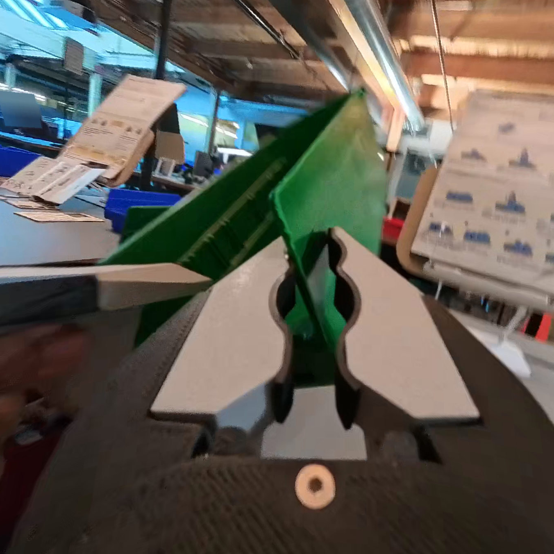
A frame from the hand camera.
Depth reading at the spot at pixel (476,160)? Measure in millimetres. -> ~600 mm.
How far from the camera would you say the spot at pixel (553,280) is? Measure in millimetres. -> ~488 mm.
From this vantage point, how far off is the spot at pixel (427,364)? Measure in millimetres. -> ~71 mm.
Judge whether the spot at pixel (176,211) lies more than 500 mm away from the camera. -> Nope.
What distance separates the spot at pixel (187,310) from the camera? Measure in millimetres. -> ~92 mm.
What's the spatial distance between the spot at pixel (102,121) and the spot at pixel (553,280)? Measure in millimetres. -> ~1412 mm.
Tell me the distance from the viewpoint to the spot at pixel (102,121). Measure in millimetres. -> ~1231 mm.
